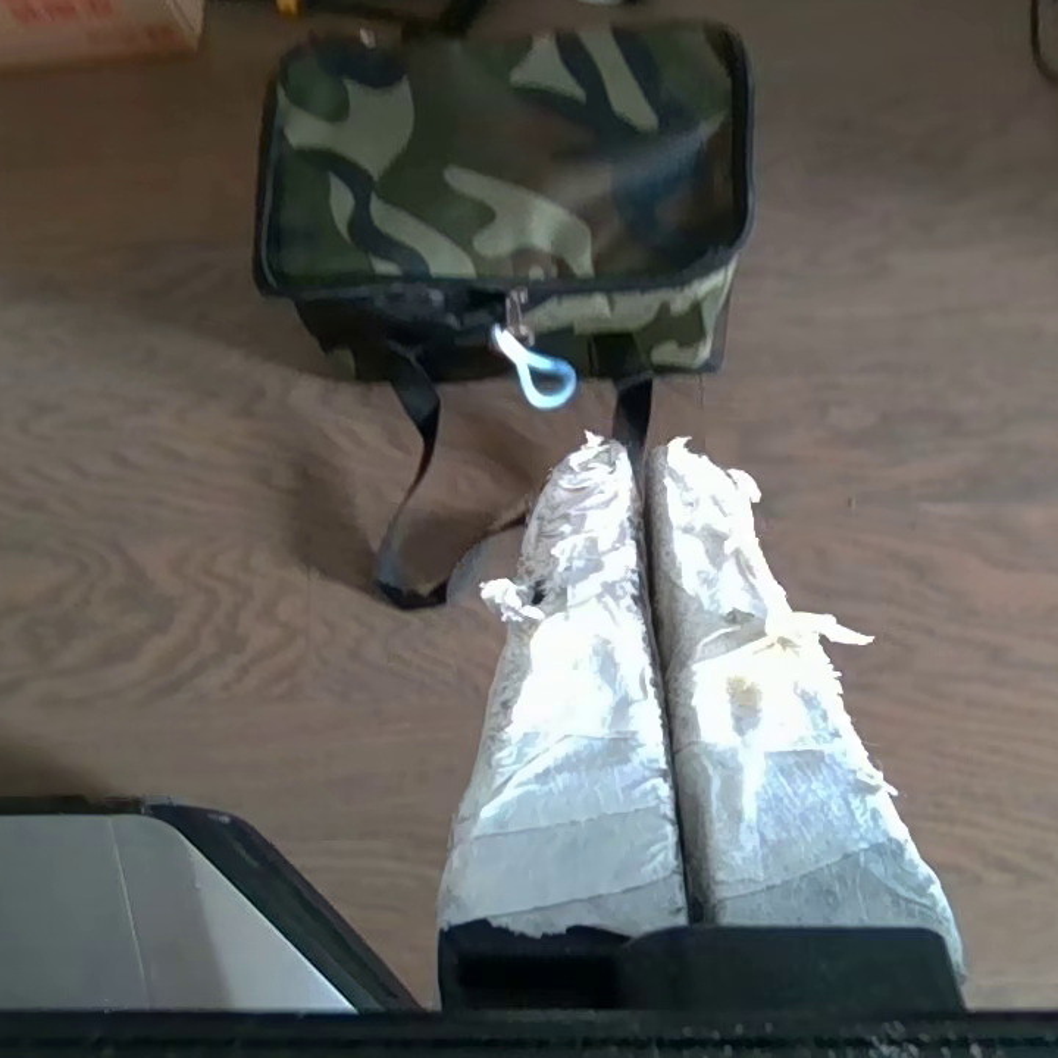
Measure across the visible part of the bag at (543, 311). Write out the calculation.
Real size ≈ 27.9 cm
Opposite edges: (303, 324), (728, 302)
Apparent size = sqrt((728 - 303)^2 + (324 - 302)^2) = 426 px
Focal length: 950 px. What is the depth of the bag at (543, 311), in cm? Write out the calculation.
Depth = focal length * real size / apparent size = 950 * 27.9 / 426 = 62.2 cm
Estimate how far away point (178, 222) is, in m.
0.807
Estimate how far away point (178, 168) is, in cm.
82.2
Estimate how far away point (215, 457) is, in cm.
74.5
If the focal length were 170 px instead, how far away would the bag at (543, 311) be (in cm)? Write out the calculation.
Depth = focal length * real size / apparent size = 170 * 27.9 / 426 = 11.1 cm
